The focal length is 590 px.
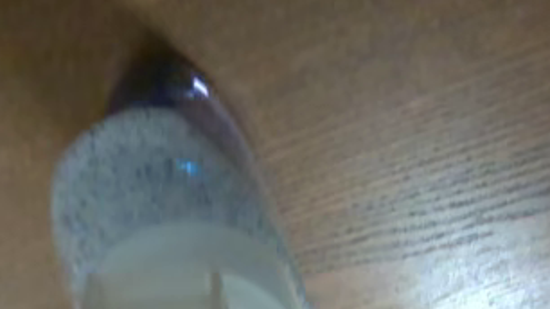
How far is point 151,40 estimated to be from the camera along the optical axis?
0.205 metres

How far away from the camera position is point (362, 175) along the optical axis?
0.753 feet

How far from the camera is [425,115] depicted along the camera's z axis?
226mm

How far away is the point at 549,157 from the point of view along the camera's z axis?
0.238 metres

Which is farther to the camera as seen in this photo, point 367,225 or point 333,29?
point 367,225

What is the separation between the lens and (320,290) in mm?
242

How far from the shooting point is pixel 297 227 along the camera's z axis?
0.762ft

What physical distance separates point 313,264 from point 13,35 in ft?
0.470

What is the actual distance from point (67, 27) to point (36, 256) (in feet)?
0.295

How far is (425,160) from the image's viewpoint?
23.1cm

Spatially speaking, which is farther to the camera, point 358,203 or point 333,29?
point 358,203

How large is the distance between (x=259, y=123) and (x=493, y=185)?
0.315 ft

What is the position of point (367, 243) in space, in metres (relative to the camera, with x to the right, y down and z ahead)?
(0.037, 0.036, 0.238)

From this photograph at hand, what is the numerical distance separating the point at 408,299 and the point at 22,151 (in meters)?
0.167

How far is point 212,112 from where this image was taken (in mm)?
209

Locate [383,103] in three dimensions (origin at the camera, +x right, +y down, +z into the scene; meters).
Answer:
(0.039, -0.019, 0.223)

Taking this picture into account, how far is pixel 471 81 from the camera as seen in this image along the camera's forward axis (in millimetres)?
225

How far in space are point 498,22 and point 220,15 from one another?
10.0 centimetres

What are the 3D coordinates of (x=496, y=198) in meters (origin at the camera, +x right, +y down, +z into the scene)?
(0.087, 0.018, 0.240)

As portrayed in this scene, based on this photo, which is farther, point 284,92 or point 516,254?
point 516,254
